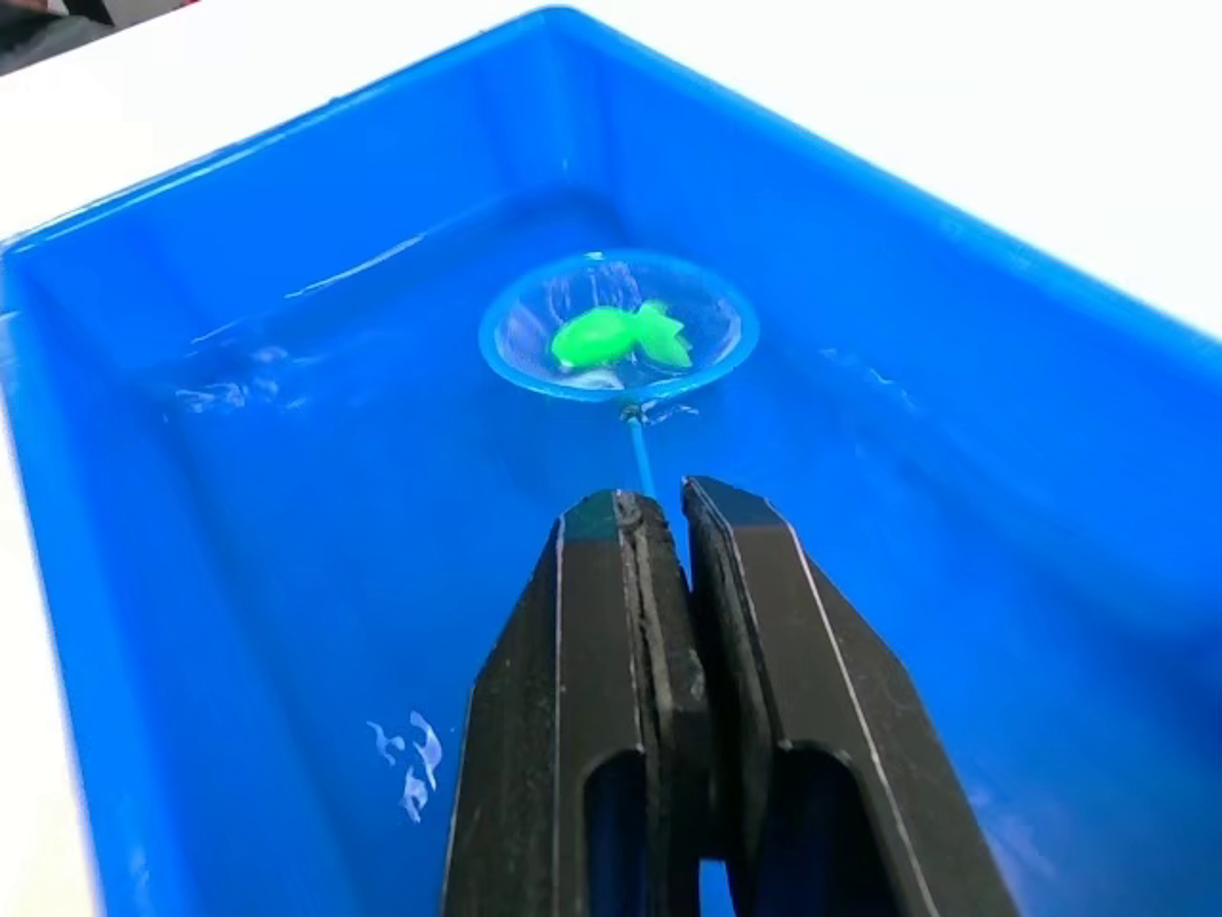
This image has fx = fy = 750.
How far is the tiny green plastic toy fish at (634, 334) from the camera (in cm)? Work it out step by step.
True size ≈ 3.3 cm
Opposite edges: (556, 334), (678, 334)
Size in the image = 678 - 556 = 122 px
Distance = focal length · true size / size in the image = 750 · 3.3 / 122 = 20.3 cm
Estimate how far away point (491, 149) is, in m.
0.253
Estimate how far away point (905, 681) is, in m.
0.062
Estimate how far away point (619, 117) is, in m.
0.241
